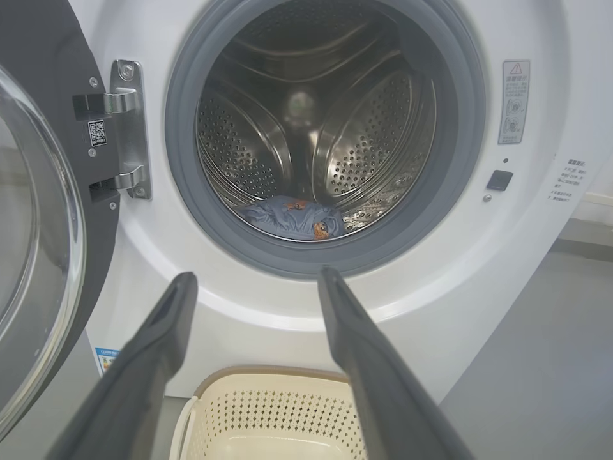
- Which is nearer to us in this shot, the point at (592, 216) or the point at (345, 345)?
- Between the point at (592, 216) and the point at (345, 345), the lens is nearest to the point at (345, 345).
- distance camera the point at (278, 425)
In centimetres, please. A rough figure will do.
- The point at (278, 425) has a depth from the camera of 52 centimetres.
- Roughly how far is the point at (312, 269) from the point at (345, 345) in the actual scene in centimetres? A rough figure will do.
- distance from the point at (312, 269) to the point at (345, 345) is roughly 34 centimetres
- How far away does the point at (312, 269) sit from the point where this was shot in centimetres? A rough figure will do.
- The camera depth at the point at (312, 269) is 42 centimetres.
